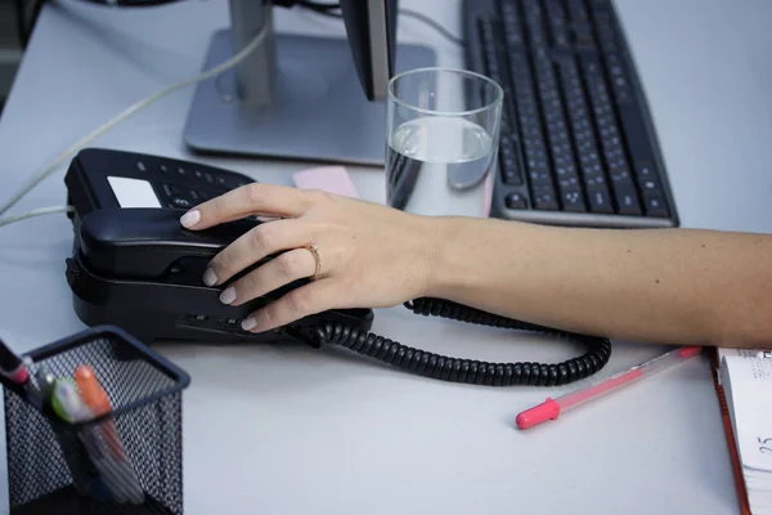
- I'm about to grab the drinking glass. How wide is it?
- 3.5 in
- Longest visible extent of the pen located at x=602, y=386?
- 5.8 in
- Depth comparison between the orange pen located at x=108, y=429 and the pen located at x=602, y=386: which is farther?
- the pen
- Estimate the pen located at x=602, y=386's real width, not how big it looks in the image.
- 0.4 in
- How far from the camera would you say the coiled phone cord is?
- 44.0 in
